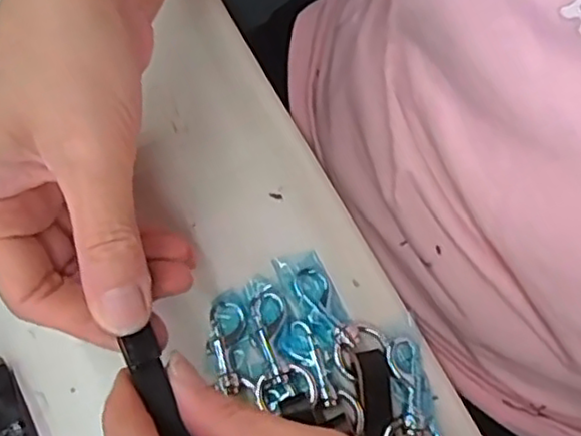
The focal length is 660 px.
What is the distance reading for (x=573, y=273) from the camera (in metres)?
0.27

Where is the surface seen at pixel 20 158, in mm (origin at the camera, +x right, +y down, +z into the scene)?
(-85, -19, 204)

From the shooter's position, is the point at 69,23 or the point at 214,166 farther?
the point at 214,166

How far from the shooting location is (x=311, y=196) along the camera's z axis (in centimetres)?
27.6

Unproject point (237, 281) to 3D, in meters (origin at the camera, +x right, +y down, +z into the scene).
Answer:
(-0.021, 0.026, 0.267)

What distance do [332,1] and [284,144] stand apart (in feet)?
0.63

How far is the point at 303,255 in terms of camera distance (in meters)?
0.27

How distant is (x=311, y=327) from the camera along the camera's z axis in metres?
0.26

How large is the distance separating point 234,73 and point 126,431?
163 mm

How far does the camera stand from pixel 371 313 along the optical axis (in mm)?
262

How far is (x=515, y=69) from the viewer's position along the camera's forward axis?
25.0cm

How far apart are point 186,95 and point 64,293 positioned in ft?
0.36

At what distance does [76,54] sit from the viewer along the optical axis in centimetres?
19.5

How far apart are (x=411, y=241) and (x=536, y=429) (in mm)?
151

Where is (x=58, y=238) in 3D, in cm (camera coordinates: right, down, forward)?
(-8.5, 0.7, 23.7)

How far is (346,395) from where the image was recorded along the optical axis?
25.1 centimetres

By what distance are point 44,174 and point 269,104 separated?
113mm

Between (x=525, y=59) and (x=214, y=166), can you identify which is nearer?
(x=525, y=59)

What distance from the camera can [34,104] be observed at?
0.635 ft

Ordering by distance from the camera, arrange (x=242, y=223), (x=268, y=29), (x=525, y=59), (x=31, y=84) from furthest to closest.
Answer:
(x=268, y=29)
(x=242, y=223)
(x=525, y=59)
(x=31, y=84)

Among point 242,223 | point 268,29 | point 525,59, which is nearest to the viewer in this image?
point 525,59

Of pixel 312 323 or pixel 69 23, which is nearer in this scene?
pixel 69 23
